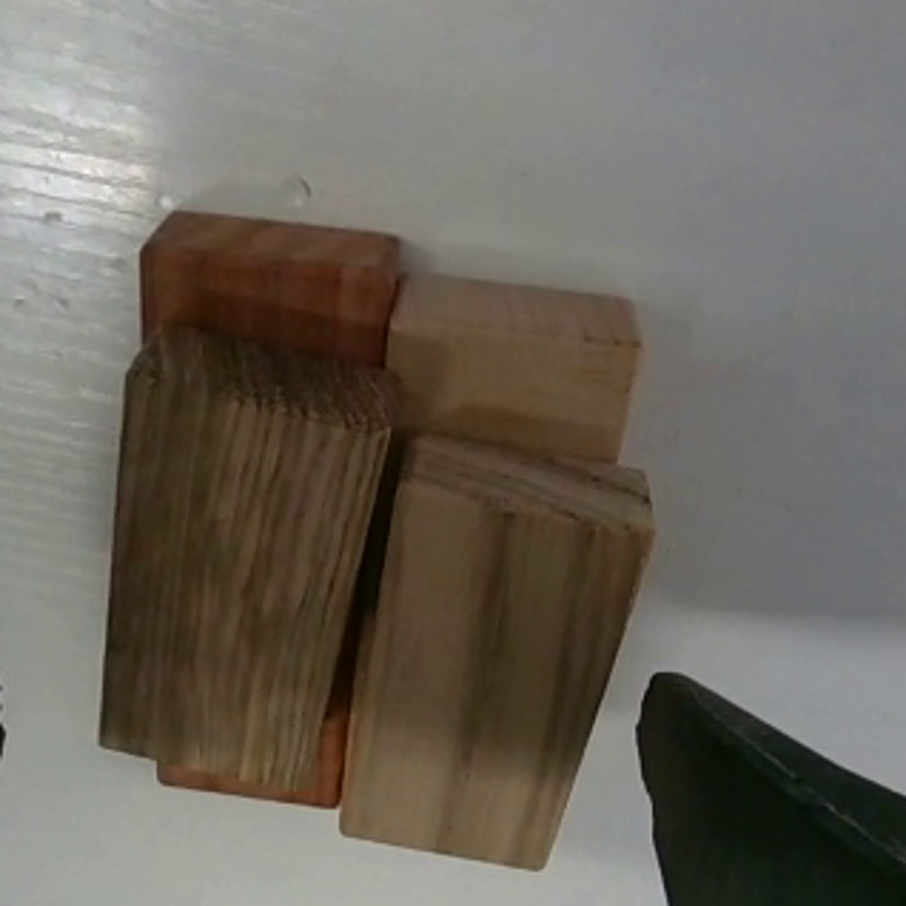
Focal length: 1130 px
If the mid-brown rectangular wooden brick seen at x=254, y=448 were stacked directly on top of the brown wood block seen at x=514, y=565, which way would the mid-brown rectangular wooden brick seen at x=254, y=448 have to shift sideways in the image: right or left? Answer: right
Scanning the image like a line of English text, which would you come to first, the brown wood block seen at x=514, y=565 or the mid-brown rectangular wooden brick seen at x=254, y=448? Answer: the mid-brown rectangular wooden brick
